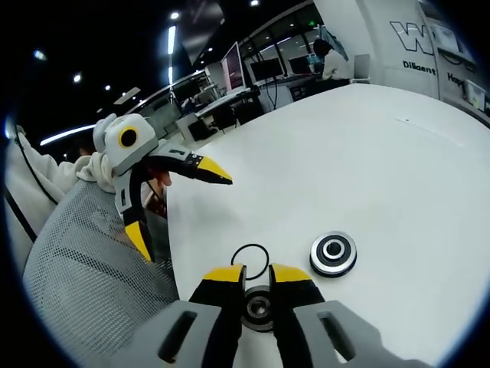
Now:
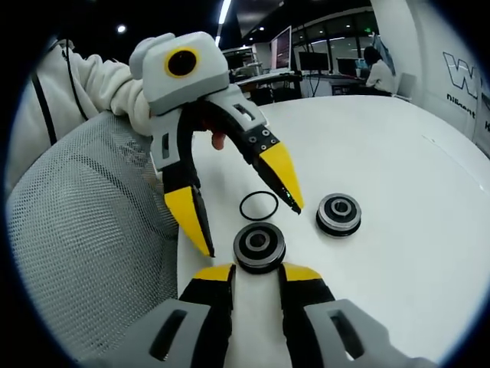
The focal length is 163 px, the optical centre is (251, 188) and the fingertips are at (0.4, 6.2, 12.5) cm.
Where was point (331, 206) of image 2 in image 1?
[323, 250]
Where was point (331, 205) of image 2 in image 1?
[324, 249]
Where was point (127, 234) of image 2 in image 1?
[136, 317]
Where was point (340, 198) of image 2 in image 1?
[332, 239]
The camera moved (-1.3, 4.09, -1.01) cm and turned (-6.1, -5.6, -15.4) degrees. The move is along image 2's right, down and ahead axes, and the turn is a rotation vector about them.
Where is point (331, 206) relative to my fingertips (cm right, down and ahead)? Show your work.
Same point in image 1: (323, 250)
Lens distortion: too large to triangulate
Depth ~ 13.2 cm
Right of the camera ~ 7.1 cm
Down from the camera ~ 1.6 cm
From the fingertips = (right, down, depth) - fingertips = (7.1, 1.6, 13.2) - (0.4, 6.2, 12.5) = (6.7, -4.6, 0.7) cm
Would closing now pinch that exact spot? no
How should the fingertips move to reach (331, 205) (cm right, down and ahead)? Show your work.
Same point in image 1: (324, 249)
Lens distortion: too large to triangulate
Depth ~ 13.2 cm
Right of the camera ~ 7.2 cm
Down from the camera ~ 1.5 cm
From the fingertips = (right, down, depth) - fingertips = (7.2, 1.5, 13.2) - (0.4, 6.2, 12.5) = (6.8, -4.7, 0.7) cm
Would closing now pinch that exact spot? no
